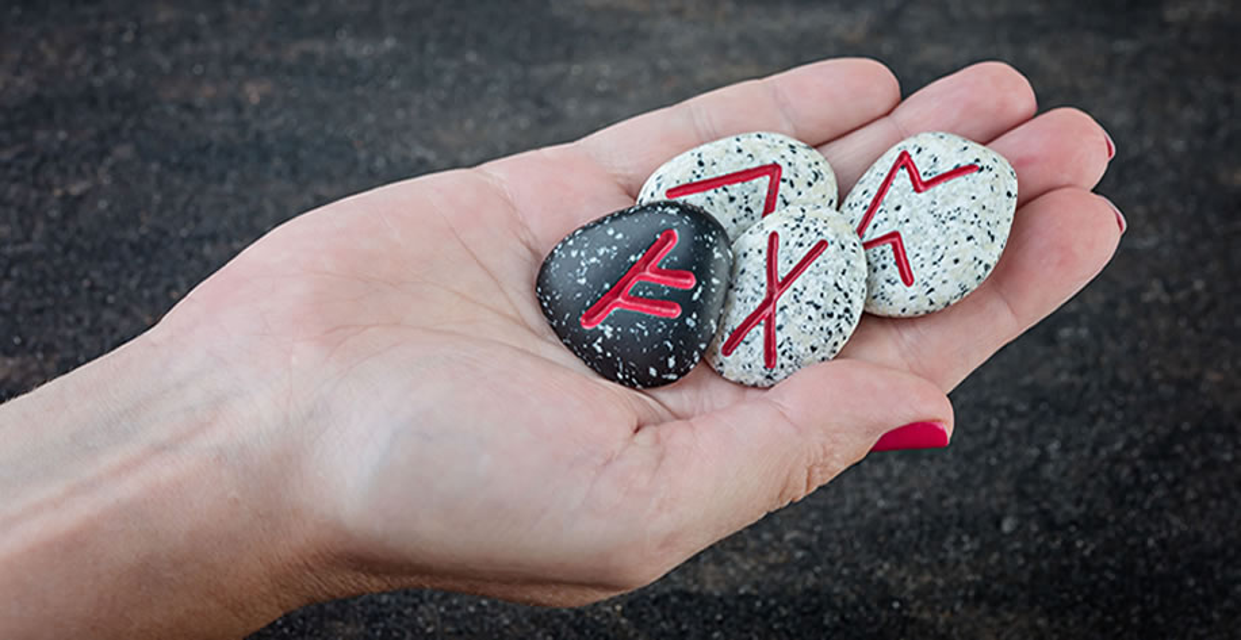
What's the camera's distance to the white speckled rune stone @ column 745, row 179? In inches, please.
The distance between the lens and the white speckled rune stone @ column 745, row 179 is 12.9 inches.

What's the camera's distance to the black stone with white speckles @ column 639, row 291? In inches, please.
The distance between the lens and the black stone with white speckles @ column 639, row 291 is 12.2 inches.

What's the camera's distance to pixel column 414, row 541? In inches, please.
The distance between the lens and pixel column 414, row 541 is 10.7 inches.

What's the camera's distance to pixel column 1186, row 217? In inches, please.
The distance between the lens and pixel column 1186, row 217 is 16.0 inches.

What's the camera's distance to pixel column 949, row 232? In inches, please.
The distance between the lens and pixel column 949, row 232 is 12.3 inches.

